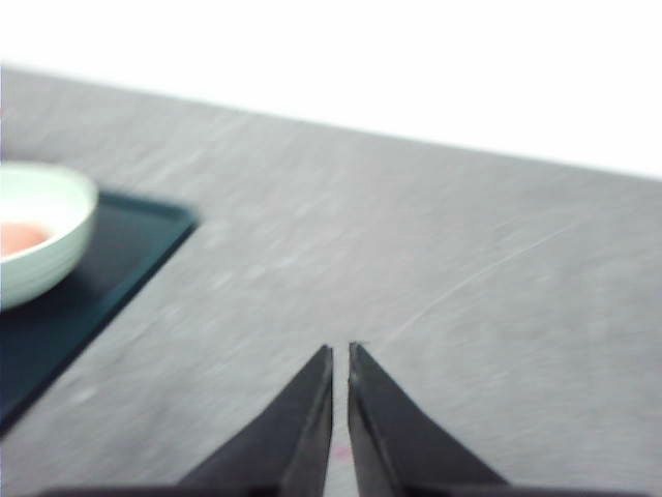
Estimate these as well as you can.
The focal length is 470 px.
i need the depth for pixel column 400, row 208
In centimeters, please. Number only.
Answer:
49.5
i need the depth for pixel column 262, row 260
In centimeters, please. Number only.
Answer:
38.8
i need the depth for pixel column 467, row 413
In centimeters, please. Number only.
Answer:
28.2
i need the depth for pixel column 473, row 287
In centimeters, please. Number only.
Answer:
39.1
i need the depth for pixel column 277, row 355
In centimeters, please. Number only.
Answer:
30.3
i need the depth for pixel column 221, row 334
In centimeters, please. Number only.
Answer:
31.2
